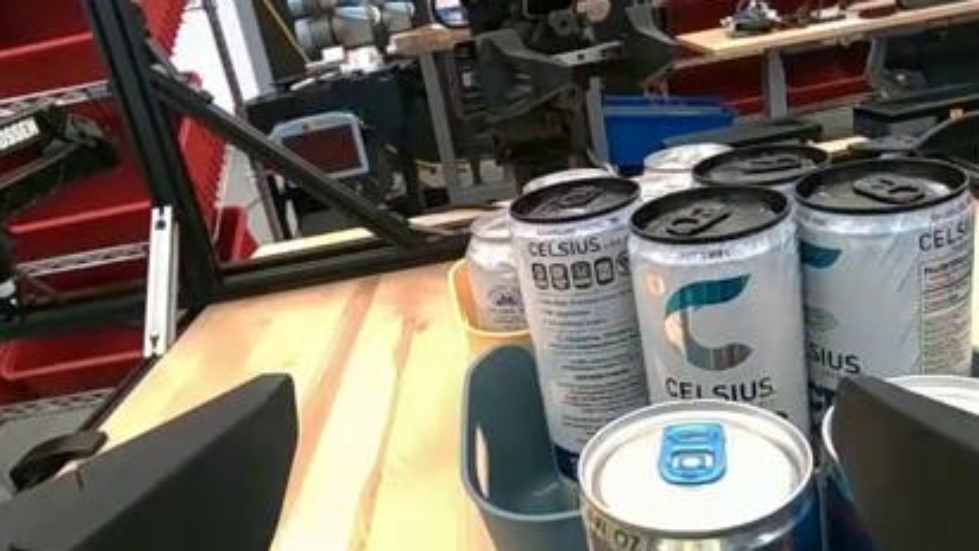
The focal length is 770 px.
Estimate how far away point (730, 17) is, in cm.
270.4
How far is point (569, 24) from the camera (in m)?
0.58
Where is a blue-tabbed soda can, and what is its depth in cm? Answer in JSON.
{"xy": [695, 473], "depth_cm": 17.4}
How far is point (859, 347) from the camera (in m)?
0.26
